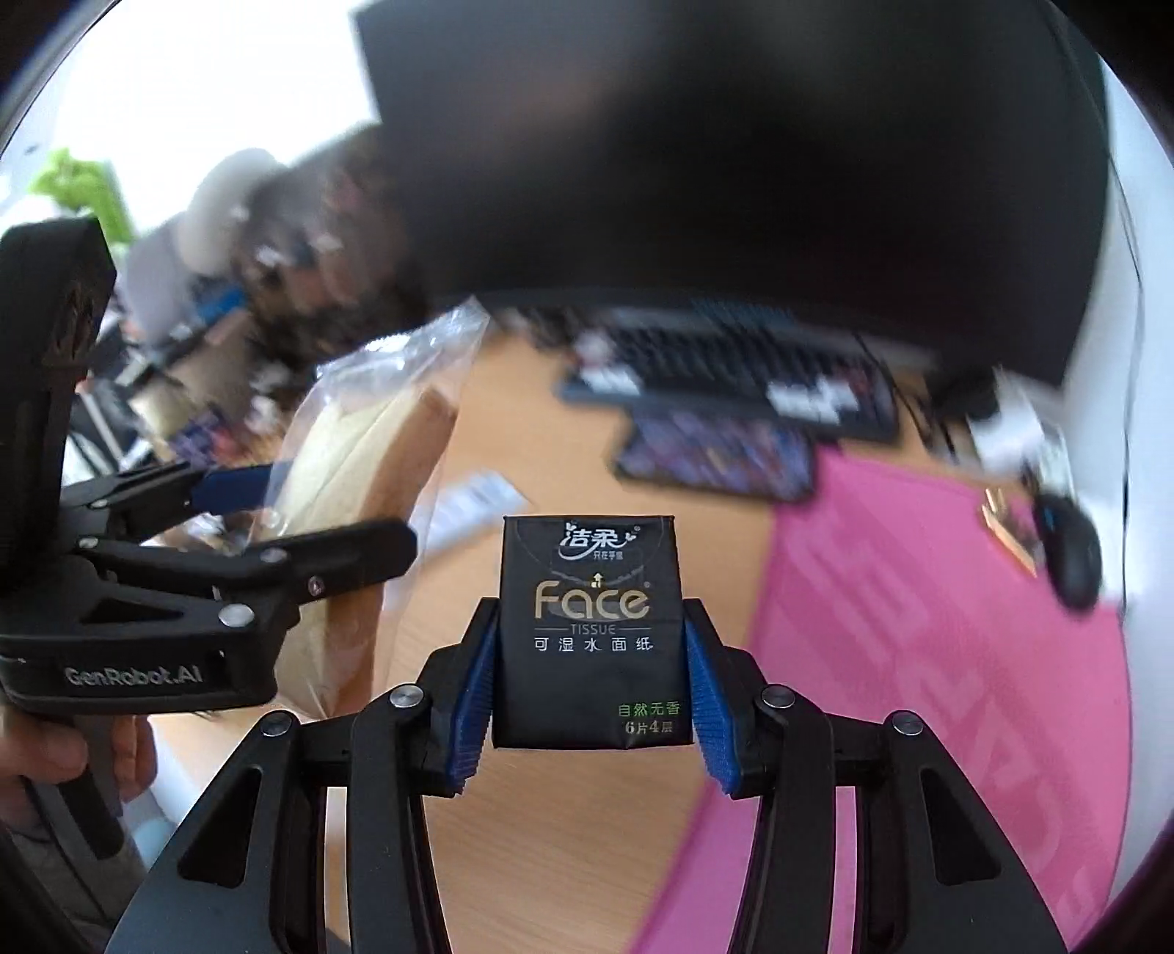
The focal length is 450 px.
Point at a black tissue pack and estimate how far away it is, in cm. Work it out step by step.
Position in the image: (590, 632)
Opposite edges: (498, 632), (684, 632)
Apparent span = 684 - 498 = 186 px
Physical span ≈ 4.5 cm
Distance from the camera = focal length · physical span / apparent span = 450 · 4.5 / 186 = 10.9 cm
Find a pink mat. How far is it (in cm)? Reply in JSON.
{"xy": [954, 662], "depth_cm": 18.6}
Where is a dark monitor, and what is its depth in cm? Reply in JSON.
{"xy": [734, 161], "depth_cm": 21.0}
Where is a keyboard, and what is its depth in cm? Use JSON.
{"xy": [734, 381], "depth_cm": 36.5}
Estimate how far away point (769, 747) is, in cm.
6.4
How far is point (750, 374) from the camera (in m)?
0.367
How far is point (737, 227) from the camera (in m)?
0.243
